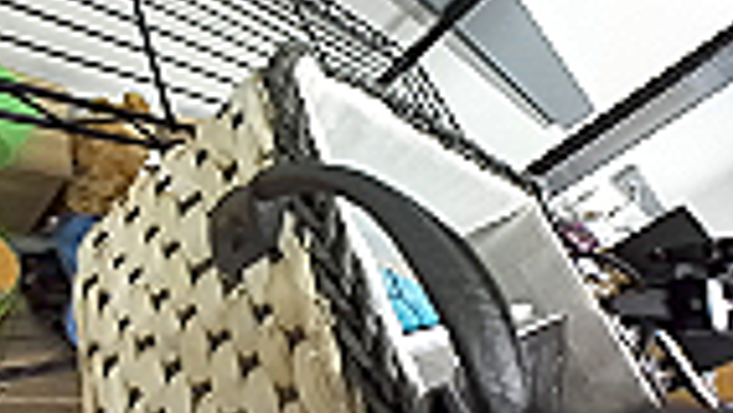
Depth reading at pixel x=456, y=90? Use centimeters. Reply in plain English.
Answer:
Somewhere near 116.2 cm.
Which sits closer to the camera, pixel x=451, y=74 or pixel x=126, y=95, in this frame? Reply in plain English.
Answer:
Pixel x=126, y=95 is in front.
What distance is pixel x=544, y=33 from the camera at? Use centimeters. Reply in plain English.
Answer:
Roughly 99.8 cm.
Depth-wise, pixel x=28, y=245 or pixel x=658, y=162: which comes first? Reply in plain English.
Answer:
The nearer one is pixel x=28, y=245.
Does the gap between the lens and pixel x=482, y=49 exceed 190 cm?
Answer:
no
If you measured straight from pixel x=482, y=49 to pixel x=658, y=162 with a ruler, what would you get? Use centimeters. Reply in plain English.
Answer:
239.8 cm or so.
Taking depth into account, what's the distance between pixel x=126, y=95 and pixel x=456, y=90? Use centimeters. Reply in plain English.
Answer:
The distance is about 78.7 cm.
